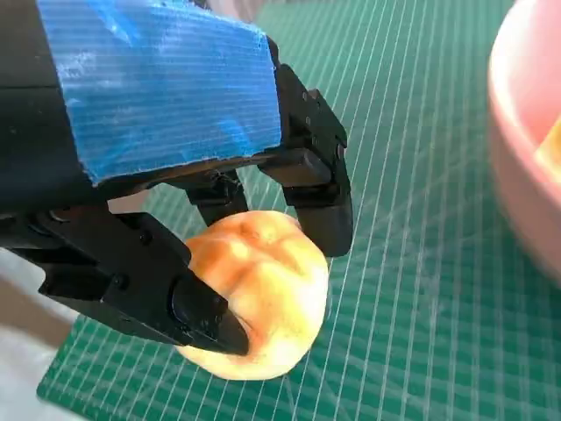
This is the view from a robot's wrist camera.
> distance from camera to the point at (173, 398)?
about 181mm
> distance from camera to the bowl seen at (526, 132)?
about 104mm
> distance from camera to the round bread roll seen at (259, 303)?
about 122mm
